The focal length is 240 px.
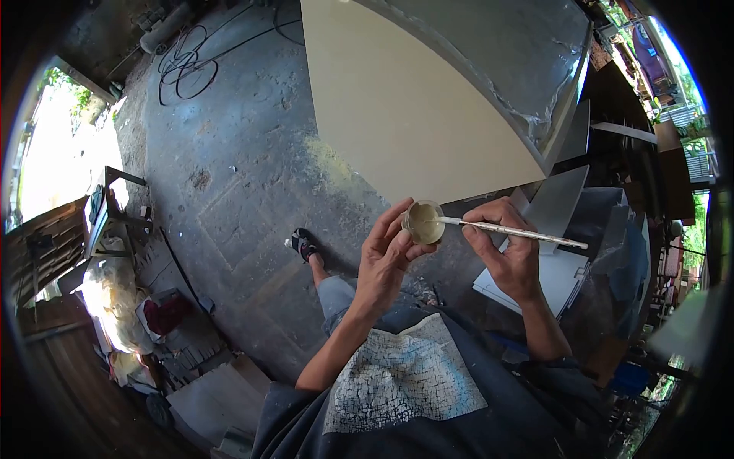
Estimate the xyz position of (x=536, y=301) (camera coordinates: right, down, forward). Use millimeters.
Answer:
(207, 83, 223)

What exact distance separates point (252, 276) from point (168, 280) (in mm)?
740

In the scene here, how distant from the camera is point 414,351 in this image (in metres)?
0.333

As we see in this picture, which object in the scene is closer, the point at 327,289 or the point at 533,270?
the point at 533,270

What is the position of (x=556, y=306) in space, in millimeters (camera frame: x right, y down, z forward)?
(931, 357, 829)

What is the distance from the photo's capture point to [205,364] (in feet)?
4.008

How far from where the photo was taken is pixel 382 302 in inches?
12.28

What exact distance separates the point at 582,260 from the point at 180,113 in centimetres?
289.1

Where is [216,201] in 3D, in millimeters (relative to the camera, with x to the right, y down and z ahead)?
(-952, -198, 1244)

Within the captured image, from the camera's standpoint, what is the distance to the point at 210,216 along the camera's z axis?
48.36 inches

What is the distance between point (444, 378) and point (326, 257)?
110.6cm

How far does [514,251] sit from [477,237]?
4.6cm

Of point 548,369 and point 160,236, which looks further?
point 160,236

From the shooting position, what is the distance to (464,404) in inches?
7.59

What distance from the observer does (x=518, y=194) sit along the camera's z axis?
1.438 m

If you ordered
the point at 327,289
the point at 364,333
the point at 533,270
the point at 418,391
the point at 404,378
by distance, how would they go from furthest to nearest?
the point at 327,289 → the point at 364,333 → the point at 404,378 → the point at 418,391 → the point at 533,270

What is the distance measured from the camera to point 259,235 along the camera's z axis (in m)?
1.268

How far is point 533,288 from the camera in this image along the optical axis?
8.54 inches

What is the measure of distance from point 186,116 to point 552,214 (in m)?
2.602

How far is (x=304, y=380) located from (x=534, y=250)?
387 millimetres

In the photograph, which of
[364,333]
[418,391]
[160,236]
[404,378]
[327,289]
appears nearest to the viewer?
[418,391]

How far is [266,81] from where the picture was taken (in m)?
1.273

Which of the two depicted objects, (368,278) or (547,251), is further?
(547,251)
